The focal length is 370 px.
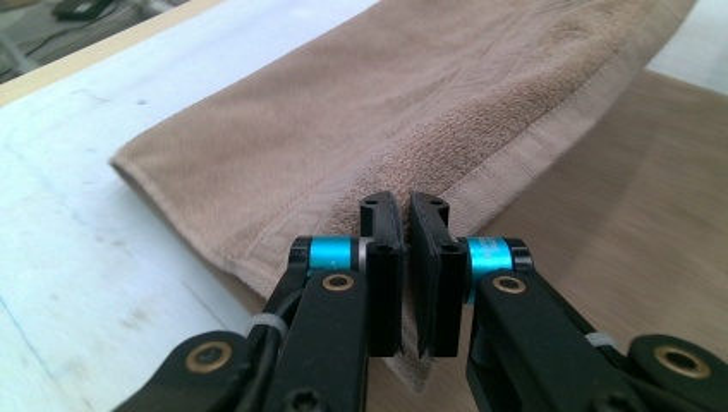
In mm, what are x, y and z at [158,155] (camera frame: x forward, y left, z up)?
(237, 132, 33)

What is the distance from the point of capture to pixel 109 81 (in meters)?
0.333

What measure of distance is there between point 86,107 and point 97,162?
0.250 ft

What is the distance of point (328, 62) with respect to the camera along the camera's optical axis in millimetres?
292

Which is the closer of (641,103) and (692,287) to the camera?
(692,287)

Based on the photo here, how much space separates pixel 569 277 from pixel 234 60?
32.2cm

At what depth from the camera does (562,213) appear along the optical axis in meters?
0.228

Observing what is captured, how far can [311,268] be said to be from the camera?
3.43 inches

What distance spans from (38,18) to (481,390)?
100.23 inches

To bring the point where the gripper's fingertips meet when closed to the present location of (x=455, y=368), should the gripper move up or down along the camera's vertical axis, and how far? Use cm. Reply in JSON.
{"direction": "down", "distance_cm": 7.0}

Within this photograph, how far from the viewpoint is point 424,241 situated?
0.087 meters

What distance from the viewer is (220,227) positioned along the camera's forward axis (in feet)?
0.695

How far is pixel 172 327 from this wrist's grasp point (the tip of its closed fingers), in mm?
147

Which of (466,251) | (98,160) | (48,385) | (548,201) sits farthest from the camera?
(98,160)

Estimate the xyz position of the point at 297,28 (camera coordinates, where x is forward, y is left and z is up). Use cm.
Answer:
(37.5, 6.7, 18.0)

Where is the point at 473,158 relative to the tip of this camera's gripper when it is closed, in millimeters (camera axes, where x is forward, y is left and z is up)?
(28, -32, 25)

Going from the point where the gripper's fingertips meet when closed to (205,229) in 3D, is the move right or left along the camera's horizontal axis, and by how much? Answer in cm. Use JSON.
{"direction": "left", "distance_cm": 10.0}

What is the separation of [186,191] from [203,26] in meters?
0.246

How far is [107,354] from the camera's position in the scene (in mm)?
186

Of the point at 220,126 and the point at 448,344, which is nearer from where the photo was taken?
the point at 448,344

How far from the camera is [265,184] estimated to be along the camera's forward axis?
0.231 m

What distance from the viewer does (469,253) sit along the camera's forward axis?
0.277 feet

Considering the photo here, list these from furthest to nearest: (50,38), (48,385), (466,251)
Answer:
1. (50,38)
2. (48,385)
3. (466,251)

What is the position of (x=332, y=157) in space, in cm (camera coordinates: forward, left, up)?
(24.0, 2.1, 3.2)

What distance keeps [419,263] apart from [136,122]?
0.294 meters

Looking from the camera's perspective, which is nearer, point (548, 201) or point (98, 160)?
point (548, 201)

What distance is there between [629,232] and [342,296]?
0.715 ft
